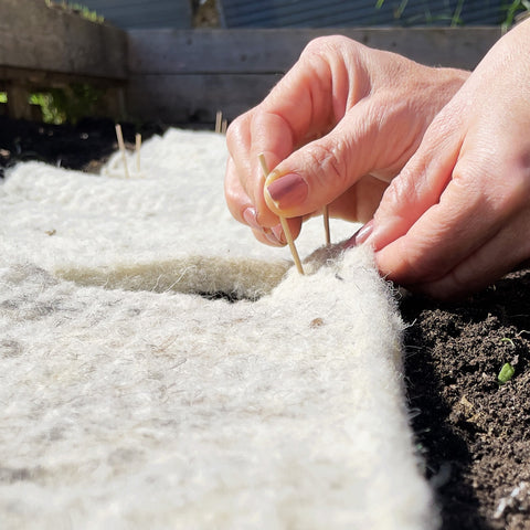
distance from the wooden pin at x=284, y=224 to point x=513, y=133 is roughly twelve centimetres
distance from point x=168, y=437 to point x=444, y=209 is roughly seventeen centimetres
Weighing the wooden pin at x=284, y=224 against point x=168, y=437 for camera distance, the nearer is point x=168, y=437.
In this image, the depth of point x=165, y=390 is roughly thirty-six centimetres.
